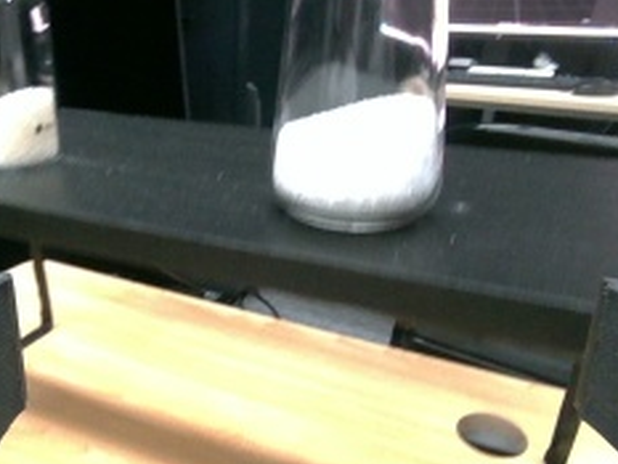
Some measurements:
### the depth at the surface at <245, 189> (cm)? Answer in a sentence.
I'd say 25.4 centimeters.

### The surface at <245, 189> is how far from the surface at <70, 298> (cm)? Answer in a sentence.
The distance is about 41.2 centimeters.

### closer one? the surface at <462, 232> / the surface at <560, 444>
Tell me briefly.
The surface at <462, 232>, I think.

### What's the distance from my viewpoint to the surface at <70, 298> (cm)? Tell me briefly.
Looks like 58.7 centimeters.

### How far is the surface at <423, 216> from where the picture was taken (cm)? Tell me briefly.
22.8 centimeters, roughly.

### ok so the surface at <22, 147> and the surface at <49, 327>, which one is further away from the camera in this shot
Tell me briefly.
the surface at <49, 327>

